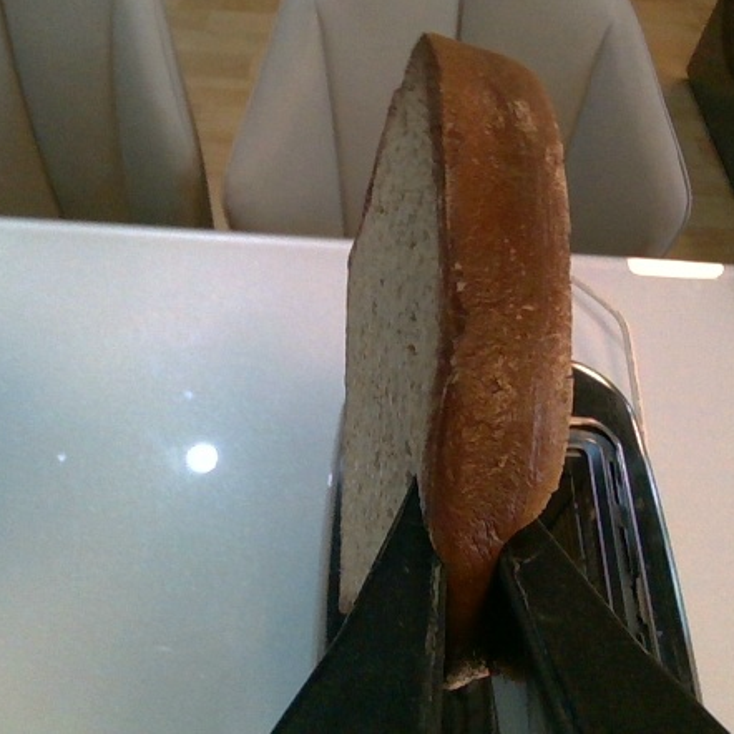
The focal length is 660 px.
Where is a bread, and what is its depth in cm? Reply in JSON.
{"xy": [459, 294], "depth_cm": 8.0}
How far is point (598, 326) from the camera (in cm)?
60.8
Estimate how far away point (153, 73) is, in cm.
67.2
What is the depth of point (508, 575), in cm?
7.7
